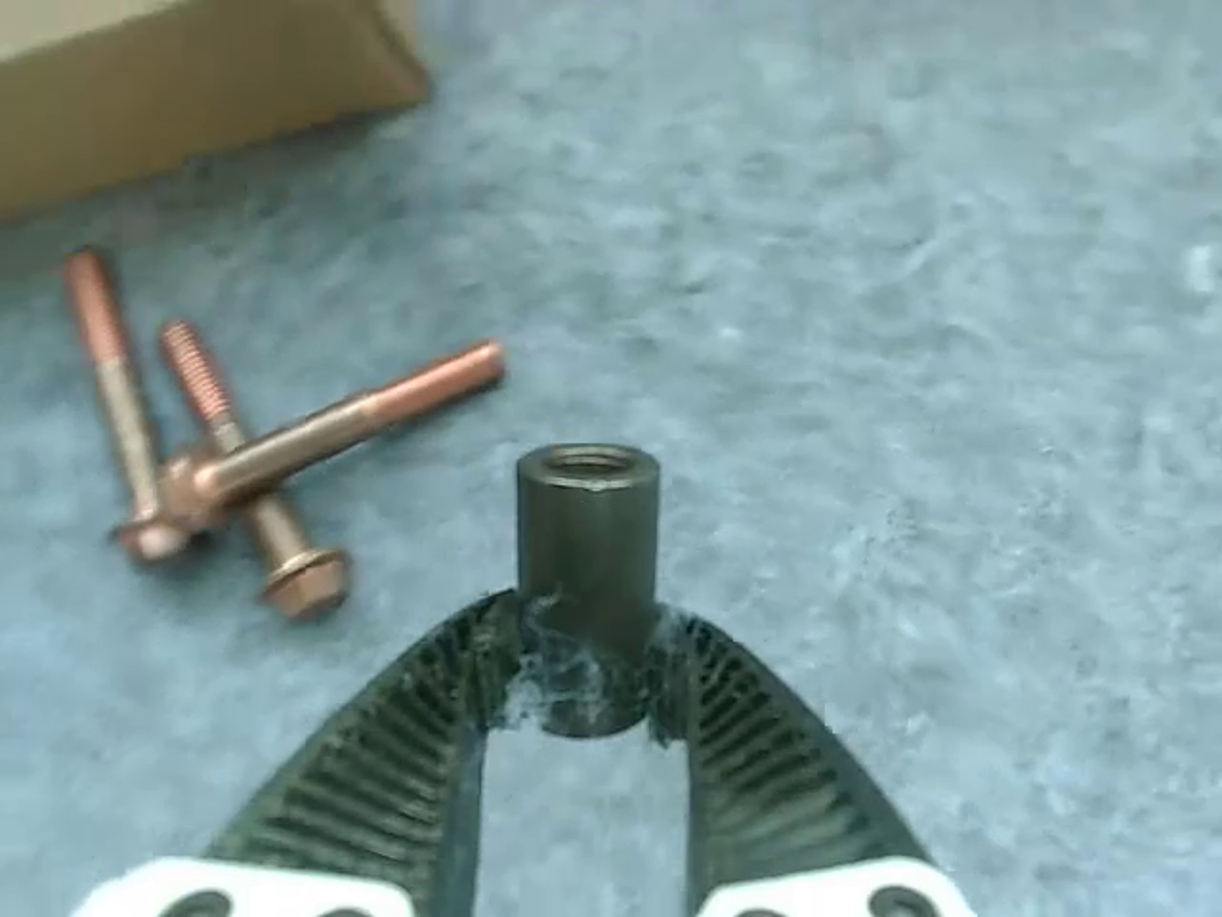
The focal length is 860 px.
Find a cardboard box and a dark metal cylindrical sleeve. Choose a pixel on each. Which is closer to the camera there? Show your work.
Cardboard box: at (121, 90), depth ≈ 16.9 cm
Dark metal cylindrical sleeve: at (587, 497), depth ≈ 10.6 cm
Depths: 10.6 < 16.9
Answer: dark metal cylindrical sleeve
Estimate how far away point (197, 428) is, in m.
0.199
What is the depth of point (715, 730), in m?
0.099
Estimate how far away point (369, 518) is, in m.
0.191
